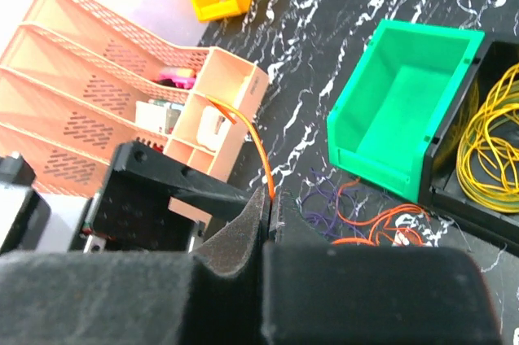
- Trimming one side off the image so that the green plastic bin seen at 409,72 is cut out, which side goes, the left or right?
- Right
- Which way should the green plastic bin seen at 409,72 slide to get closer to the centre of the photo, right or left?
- Left
